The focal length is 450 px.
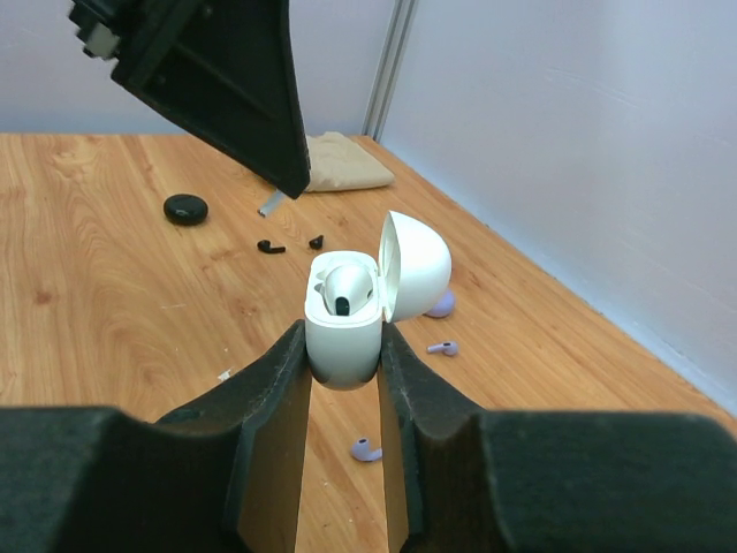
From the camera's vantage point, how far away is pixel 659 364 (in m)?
0.54

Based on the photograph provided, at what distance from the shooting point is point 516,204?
2.321 feet

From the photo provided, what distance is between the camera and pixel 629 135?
1.833ft

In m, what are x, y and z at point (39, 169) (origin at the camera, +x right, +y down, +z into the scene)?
(-0.392, -0.125, 0.534)

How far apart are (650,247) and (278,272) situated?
462mm

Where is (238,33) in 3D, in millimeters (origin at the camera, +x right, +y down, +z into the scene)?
(-47, -89, 164)

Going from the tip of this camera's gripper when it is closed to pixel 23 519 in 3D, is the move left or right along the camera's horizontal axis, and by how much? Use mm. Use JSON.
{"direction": "left", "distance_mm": 16}

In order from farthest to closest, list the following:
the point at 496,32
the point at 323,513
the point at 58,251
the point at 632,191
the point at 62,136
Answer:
1. the point at 496,32
2. the point at 62,136
3. the point at 632,191
4. the point at 58,251
5. the point at 323,513

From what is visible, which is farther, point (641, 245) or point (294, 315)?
point (641, 245)

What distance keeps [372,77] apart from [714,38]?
557 millimetres

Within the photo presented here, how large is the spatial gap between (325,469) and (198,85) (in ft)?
0.87

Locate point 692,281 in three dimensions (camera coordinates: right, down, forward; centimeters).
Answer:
(39.2, 1.0, 53.0)

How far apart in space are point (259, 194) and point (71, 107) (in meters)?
0.30

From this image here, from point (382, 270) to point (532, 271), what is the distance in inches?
22.15

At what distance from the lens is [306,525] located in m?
0.29

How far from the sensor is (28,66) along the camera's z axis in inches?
22.71

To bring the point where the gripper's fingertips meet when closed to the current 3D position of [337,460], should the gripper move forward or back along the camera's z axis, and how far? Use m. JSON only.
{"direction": "forward", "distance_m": 0.183}

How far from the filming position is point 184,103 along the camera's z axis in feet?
0.56

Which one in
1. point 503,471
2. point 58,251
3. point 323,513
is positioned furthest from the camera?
point 58,251

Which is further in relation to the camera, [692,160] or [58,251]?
[692,160]

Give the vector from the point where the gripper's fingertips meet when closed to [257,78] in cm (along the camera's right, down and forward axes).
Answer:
(-3.6, -9.6, 2.6)

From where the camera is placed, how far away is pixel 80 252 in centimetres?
43.8

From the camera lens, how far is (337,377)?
117 millimetres

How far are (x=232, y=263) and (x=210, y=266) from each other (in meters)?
0.02

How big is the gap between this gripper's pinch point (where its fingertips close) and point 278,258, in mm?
378

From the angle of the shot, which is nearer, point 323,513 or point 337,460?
point 323,513

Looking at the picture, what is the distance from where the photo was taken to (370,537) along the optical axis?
0.961 ft
